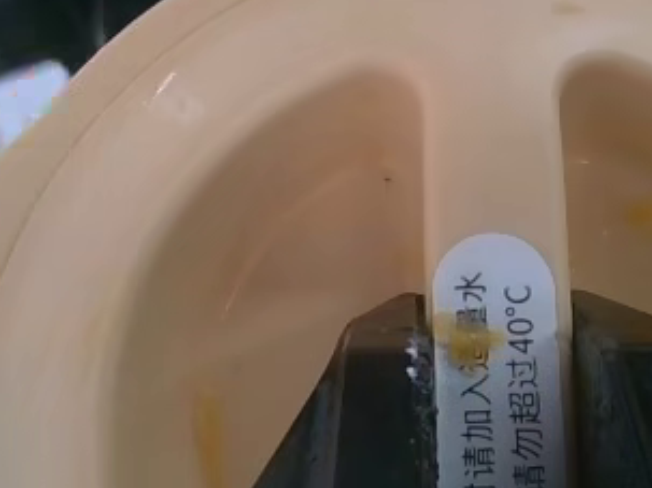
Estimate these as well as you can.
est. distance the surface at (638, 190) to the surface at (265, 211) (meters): 0.053
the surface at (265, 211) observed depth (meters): 0.120
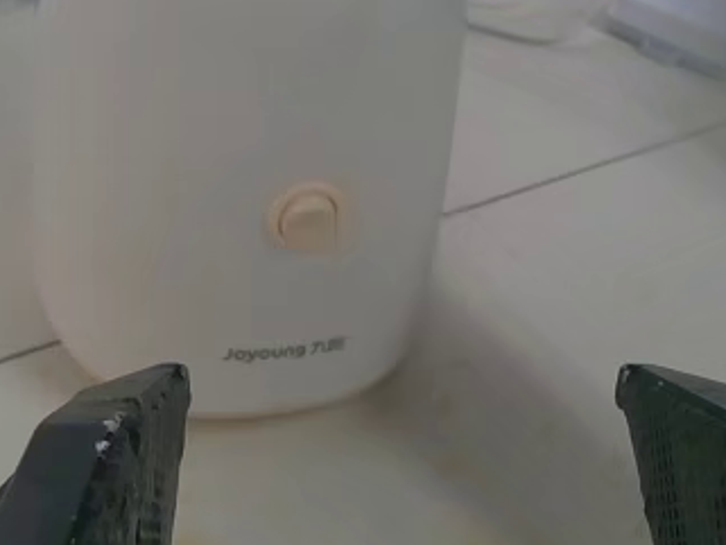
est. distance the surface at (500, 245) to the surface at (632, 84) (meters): 0.212
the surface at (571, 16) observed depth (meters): 0.595
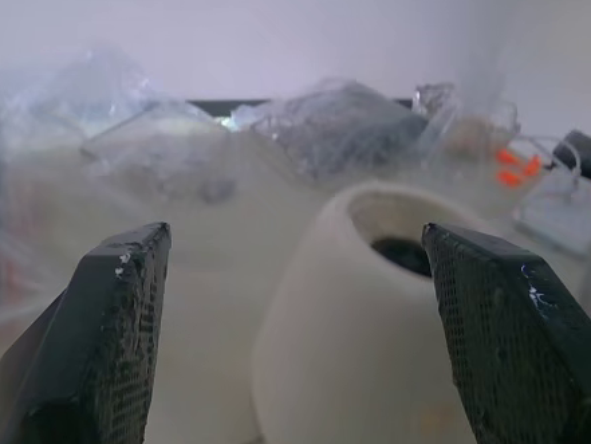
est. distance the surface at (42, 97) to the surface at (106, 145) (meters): 0.082
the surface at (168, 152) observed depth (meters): 0.529
